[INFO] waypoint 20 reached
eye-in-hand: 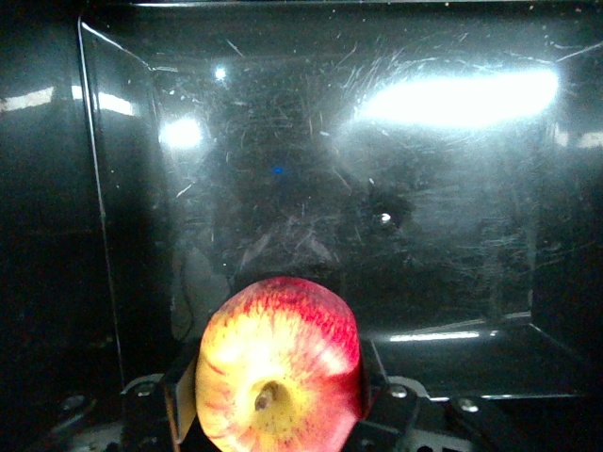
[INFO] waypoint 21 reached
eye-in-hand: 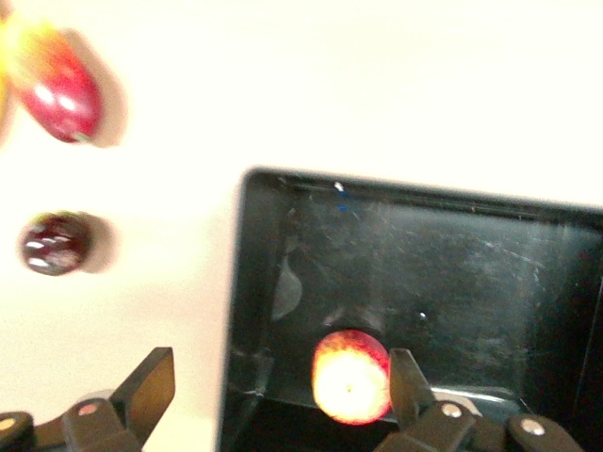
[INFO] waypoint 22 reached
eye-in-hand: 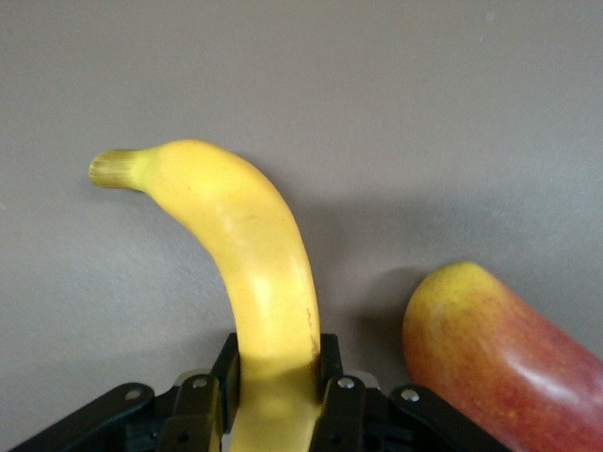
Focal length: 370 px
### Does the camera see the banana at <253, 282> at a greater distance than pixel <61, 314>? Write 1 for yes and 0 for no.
0

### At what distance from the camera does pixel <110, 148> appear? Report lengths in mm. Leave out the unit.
191

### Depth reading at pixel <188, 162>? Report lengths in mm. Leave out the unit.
138

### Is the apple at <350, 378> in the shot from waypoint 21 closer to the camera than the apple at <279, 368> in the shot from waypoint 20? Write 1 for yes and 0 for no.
0

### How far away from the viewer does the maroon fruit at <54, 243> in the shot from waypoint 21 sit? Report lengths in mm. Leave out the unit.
336

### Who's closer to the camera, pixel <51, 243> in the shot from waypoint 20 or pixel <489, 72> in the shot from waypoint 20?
pixel <51, 243> in the shot from waypoint 20

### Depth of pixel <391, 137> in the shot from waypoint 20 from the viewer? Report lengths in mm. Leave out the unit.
187

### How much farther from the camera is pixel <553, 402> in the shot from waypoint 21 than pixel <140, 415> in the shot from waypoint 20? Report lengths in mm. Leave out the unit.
239

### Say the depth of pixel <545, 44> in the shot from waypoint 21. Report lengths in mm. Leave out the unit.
309

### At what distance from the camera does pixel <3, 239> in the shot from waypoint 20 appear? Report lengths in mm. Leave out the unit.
133

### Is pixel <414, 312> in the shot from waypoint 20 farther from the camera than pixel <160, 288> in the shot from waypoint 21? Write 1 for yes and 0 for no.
0

